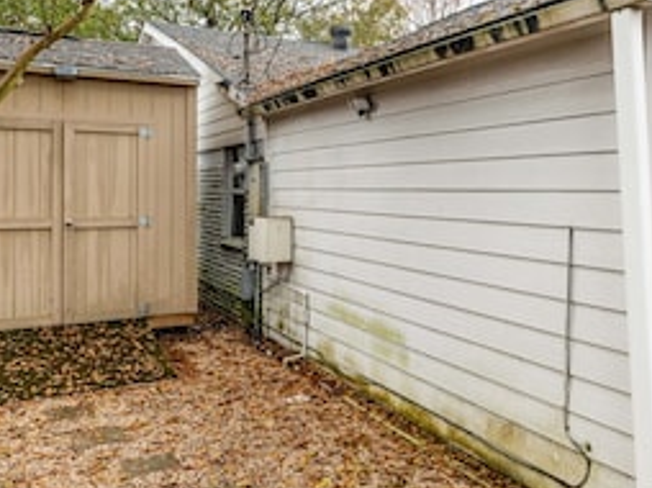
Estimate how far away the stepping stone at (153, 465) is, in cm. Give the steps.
Endpoints: (121, 470), (177, 458)
Physical size: about 34.5 cm
Size in the image = sqrt((177 - 121)^2 + (470 - 458)^2) = 57 px
Focal length: about 710 px
Depth = focal length * physical size / size in the image = 710 * 34.5 / 57 = 429.7 cm
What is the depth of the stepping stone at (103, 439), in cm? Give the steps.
Endpoints: (71, 443), (126, 432)
Physical size: about 37.4 cm
Size in the image = sqrt((126 - 71)^2 + (443 - 432)^2) = 56 px
Depth = focal length * physical size / size in the image = 710 * 37.4 / 56 = 474.2 cm
